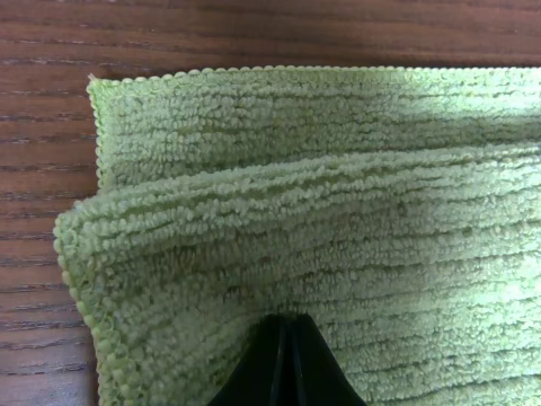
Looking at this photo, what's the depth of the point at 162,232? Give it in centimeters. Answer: ~8.8 cm
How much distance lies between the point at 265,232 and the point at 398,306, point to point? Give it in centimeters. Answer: ~4.4 cm
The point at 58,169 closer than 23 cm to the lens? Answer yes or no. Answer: Yes
